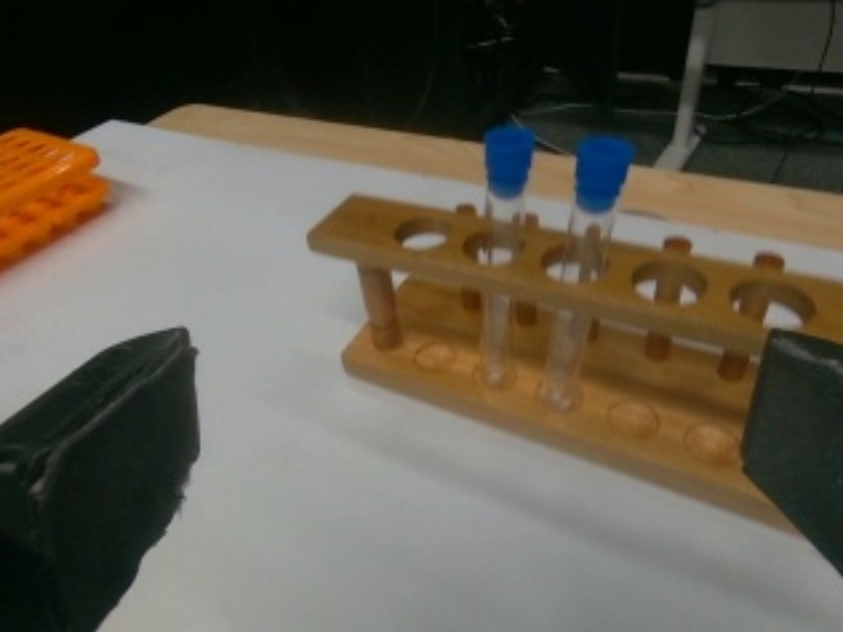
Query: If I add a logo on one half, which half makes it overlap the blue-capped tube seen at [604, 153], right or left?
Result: right
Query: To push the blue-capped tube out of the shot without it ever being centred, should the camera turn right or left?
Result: left
